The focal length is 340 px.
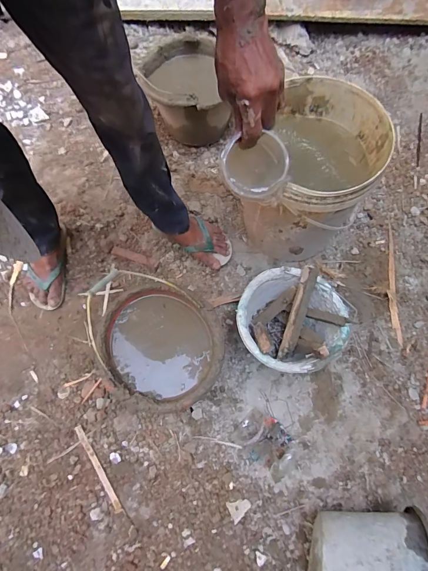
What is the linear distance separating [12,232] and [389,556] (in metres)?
0.910

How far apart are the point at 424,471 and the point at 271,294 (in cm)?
58.6

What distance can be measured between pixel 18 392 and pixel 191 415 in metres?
0.482

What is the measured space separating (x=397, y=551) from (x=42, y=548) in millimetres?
799

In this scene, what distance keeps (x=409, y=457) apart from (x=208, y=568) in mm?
565

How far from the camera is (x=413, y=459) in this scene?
2.853 ft

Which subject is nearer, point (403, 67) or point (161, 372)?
point (161, 372)

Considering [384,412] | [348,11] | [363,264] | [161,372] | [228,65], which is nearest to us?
[228,65]

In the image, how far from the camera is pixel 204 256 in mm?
1023

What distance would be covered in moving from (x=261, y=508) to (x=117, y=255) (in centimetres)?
78.8

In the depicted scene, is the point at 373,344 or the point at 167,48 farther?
the point at 167,48

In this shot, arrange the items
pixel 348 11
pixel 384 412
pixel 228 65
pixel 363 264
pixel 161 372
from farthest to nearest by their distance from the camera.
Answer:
pixel 348 11 → pixel 363 264 → pixel 384 412 → pixel 161 372 → pixel 228 65

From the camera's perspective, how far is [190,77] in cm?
106.9

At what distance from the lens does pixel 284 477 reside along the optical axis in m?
0.849

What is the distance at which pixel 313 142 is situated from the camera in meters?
0.869

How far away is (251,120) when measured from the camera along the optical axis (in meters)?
0.425

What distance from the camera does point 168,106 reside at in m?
0.989

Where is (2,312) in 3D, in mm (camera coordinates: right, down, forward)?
(-635, 80, 1022)

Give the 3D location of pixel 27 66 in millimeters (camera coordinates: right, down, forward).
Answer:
(-699, -823, 1280)

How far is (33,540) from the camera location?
83.2cm

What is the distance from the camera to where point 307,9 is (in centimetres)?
119.9

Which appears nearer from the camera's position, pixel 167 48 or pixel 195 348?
pixel 195 348

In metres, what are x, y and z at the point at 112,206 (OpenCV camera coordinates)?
(-0.328, -0.254, 1.103)
